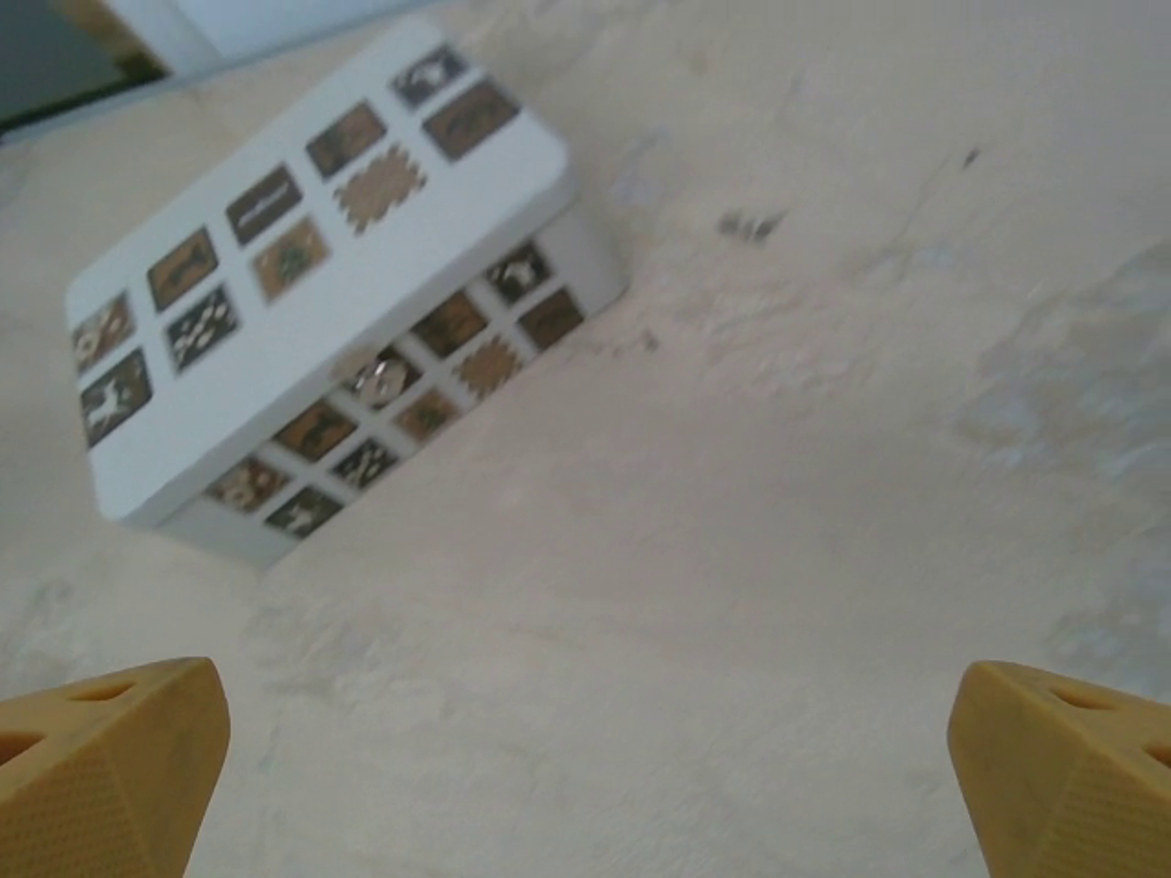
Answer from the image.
Am I right that the white box @ column 405, row 214 is wider than 98 mm?

yes

Estimate depth: the white box @ column 405, row 214.

around 304 mm

